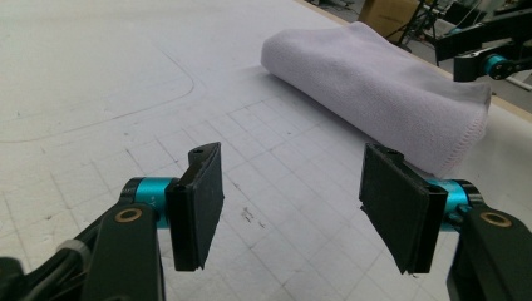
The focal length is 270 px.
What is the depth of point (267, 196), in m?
0.17
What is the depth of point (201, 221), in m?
0.08
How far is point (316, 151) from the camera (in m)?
0.21
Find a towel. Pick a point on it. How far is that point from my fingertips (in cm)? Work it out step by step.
Where the fingertips would meet: at (289, 168), depth ≈ 11.4 cm
Towel: at (419, 112), depth ≈ 19.1 cm
Forward = object depth - fingertip depth = 19.1 - 11.4 = 7.7 cm
Right of the fingertips ≈ 9.8 cm
Down from the fingertips ≈ -3.4 cm
Straight-line distance = sqrt(forward^2 + right^2 + down^2) = sqrt(7.7^2 + 9.8^2 + (-3.4)^2) = 12.9 cm
